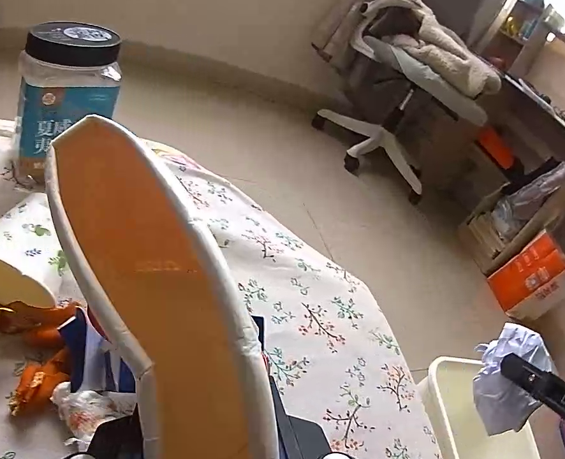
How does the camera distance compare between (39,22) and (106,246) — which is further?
(39,22)

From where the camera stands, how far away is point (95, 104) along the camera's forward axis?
33.3 cm

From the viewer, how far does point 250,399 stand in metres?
0.07

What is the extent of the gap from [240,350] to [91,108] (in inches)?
13.38

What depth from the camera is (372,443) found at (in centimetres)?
31.6

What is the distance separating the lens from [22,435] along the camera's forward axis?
18.6cm

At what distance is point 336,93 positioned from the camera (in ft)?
6.12

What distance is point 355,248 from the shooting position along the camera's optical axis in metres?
1.10

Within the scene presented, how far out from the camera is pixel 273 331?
0.36 metres

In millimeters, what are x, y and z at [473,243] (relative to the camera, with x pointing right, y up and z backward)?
(834, -31, -1568)

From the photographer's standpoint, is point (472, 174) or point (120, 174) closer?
point (120, 174)

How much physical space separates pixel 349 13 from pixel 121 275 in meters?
1.68

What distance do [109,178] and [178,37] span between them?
5.231ft

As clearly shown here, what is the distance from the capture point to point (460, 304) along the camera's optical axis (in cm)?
119.1

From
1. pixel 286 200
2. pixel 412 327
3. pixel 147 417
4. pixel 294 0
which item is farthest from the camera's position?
pixel 294 0

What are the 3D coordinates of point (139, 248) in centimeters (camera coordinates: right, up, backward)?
(-3.3, -0.4, -8.7)

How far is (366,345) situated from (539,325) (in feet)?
4.91
